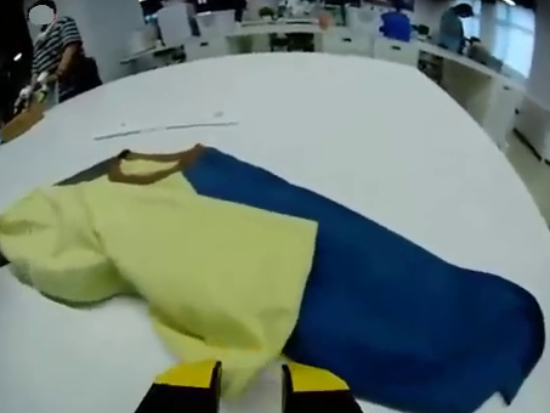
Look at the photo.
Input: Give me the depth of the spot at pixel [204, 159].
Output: 26.7 centimetres
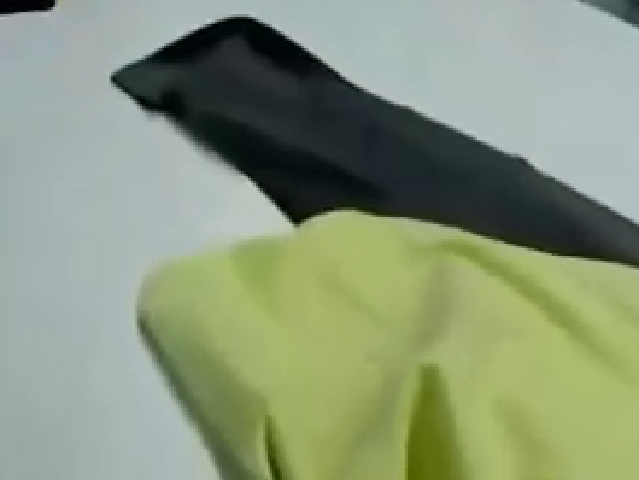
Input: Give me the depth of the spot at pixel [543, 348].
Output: 15.8 centimetres
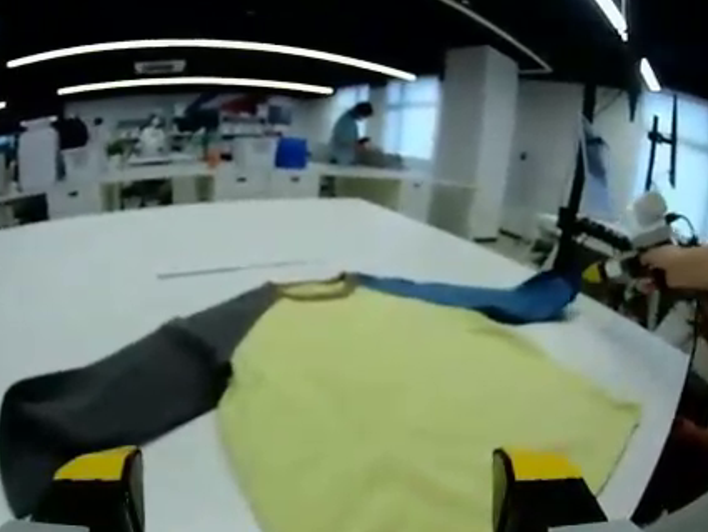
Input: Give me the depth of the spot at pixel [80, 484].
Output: 6.0 centimetres
